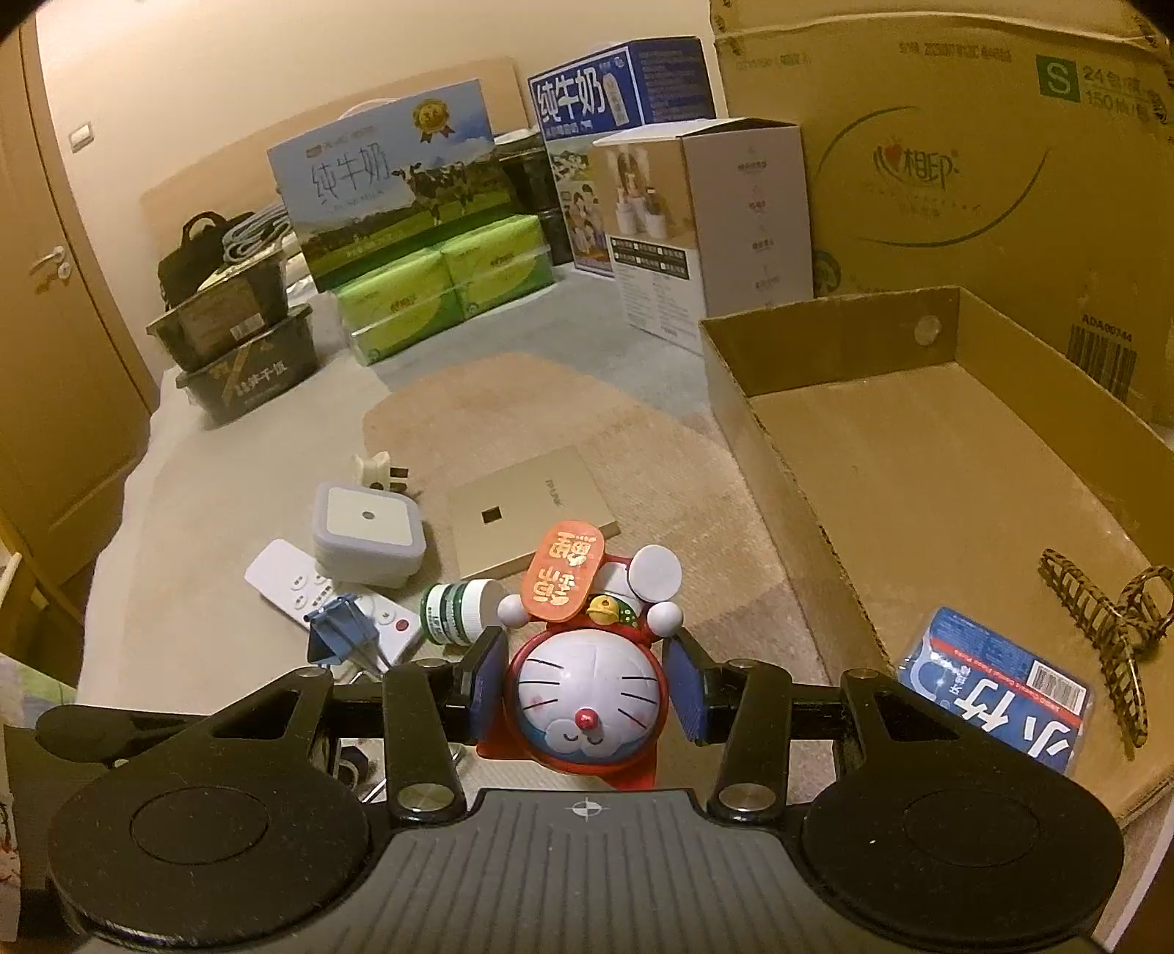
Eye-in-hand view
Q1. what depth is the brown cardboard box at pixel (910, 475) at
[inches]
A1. 10.8

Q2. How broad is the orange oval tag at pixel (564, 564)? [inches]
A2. 0.7

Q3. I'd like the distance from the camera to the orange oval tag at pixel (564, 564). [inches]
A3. 5.5

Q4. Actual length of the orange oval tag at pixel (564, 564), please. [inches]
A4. 1.1

